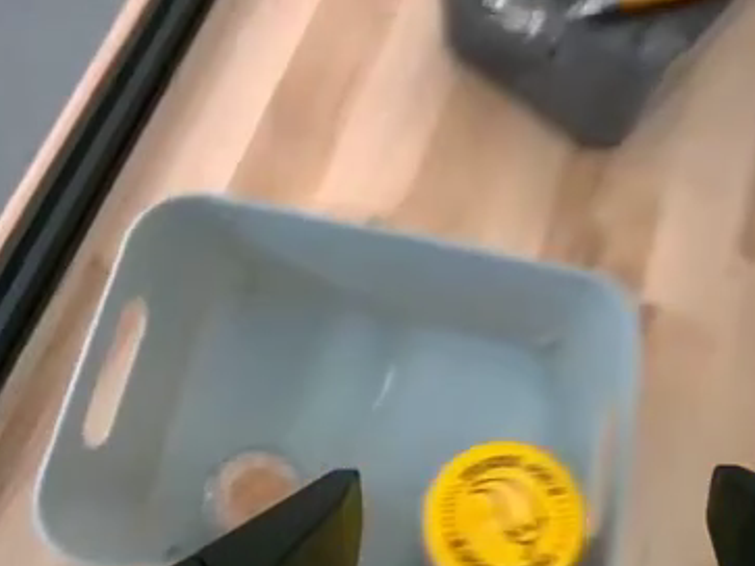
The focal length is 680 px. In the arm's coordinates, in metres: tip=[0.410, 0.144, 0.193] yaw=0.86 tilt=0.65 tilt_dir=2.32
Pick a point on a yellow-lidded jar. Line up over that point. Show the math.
Yellow-lidded jar: at (504, 515)
Going straight down, the gripper lands at: (483, 535)
Offset right in the image: about 0.007 m
Offset up in the image: about 0.006 m
Image right, in the arm's axes = (cos(yaw), sin(yaw)) = (cos(0.86), sin(0.86)) = (0.652, 0.758)
Image up, in the arm's axes = (-sin(yaw), cos(yaw)) = (-0.758, 0.652)
Move = offset right * image right + offset up * image up = 0.007 * (0.652, 0.758) + 0.006 * (-0.758, 0.652) = (0.000, 0.009) m
Goal = tip + move = (0.410, 0.144) + (0.000, 0.009) = (0.410, 0.153) m
Length of the move = sqrt(0.000^2 + 0.009^2) = 0.009 m
Lined up to begin with (within 0.02 m)? 0.009 < 0.02, so yes
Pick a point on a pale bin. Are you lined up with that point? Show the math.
Pale bin: at (606, 361)
Going straight down, the gripper lands at: (483, 535)
Offset right in the image: about 0.056 m
Offset up in the image: about 0.073 m
Image right, in the arm's axes = (cos(yaw), sin(yaw)) = (cos(0.86), sin(0.86)) = (0.652, 0.758)
Image up, in the arm's axes = (-sin(yaw), cos(yaw)) = (-0.758, 0.652)
Move = offset right * image right + offset up * image up = 0.056 * (0.652, 0.758) + 0.073 * (-0.758, 0.652) = (-0.019, 0.090) m
Goal = tip + move = (0.410, 0.144) + (-0.019, 0.090) = (0.391, 0.234) m
Length of the move = sqrt((-0.019)^2 + 0.090^2) = 0.092 m
Lined up (within 0.02 m)? 0.092 >= 0.02, so no
